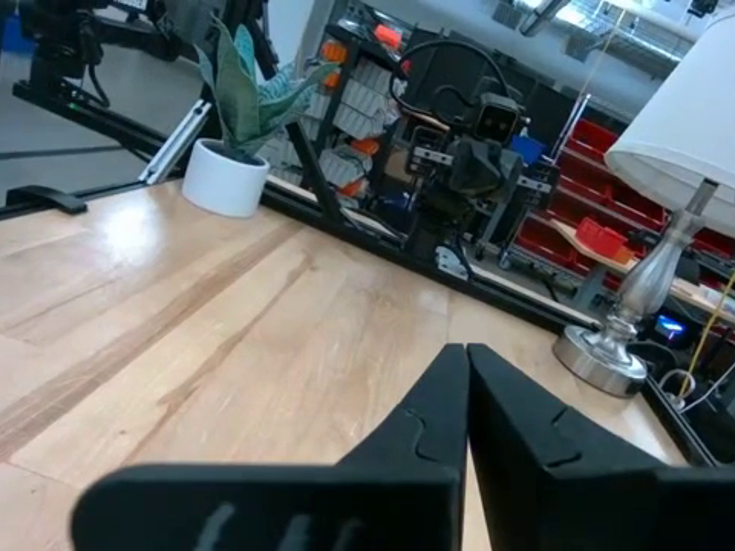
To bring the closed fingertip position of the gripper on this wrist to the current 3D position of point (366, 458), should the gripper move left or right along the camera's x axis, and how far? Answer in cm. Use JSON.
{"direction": "left", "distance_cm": 2.1}

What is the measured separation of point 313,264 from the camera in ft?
2.076

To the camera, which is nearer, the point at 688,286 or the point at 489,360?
the point at 489,360

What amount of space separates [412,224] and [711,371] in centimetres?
314.6

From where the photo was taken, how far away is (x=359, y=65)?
8.203 ft

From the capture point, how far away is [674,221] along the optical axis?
58.7 cm

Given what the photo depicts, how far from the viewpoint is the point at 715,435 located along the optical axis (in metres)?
2.473

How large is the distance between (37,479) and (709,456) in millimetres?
609

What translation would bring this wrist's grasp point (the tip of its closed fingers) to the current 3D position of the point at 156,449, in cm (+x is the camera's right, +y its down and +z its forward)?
(-14.0, 8.0, 18.5)

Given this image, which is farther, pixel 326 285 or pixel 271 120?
pixel 271 120

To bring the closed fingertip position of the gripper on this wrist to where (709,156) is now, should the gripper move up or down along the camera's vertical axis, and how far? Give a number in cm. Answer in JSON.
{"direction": "up", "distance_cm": 14.2}

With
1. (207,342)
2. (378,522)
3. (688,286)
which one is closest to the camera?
(378,522)

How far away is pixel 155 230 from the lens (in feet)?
1.802

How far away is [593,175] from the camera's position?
387.2cm

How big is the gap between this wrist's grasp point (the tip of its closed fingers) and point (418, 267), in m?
0.649

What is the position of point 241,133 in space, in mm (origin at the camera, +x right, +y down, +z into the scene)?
(-154, -175, 631)

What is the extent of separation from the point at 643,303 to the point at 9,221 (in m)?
0.684

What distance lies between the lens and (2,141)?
263.9cm

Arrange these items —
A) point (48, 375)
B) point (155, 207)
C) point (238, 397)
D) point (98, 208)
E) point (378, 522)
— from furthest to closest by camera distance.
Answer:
point (155, 207) > point (98, 208) > point (238, 397) > point (48, 375) > point (378, 522)

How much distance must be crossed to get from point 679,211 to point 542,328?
0.840ft

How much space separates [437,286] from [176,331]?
419 millimetres

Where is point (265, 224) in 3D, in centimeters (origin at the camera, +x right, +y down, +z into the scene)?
(-13.7, -7.0, 69.4)

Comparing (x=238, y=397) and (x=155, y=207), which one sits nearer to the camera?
(x=238, y=397)

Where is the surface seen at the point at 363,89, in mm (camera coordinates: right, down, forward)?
(-14, -941, 2525)

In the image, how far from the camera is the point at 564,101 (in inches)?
154.16

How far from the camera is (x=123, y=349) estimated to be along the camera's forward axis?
0.359 meters

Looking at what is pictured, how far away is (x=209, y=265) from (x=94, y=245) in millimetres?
101
